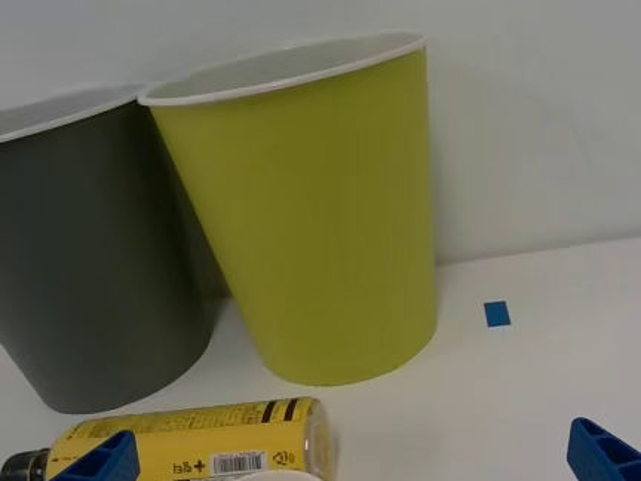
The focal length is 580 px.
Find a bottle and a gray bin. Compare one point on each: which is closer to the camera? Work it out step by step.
Bottle: pixel (178, 460), depth ≈ 32.3 cm
Gray bin: pixel (97, 279), depth ≈ 41.9 cm
Comparison: 32.3 < 41.9
Closer to the camera: bottle
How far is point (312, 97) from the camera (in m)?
0.328
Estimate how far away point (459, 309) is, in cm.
50.7
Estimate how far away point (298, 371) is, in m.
0.449
